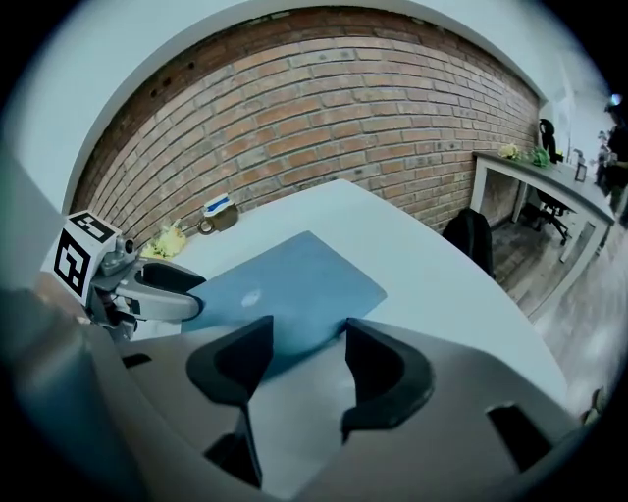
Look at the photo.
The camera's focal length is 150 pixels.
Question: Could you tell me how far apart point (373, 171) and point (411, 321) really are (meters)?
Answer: Straight line: 0.620m.

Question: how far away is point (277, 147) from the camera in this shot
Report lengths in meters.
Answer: 0.476m or so.

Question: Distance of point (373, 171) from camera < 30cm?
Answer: No

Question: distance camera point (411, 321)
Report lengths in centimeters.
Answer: The depth is 9.8cm.

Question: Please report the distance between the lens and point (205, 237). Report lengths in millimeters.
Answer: Approximately 413mm.

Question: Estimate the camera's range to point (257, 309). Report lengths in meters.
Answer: Its depth is about 0.124m.

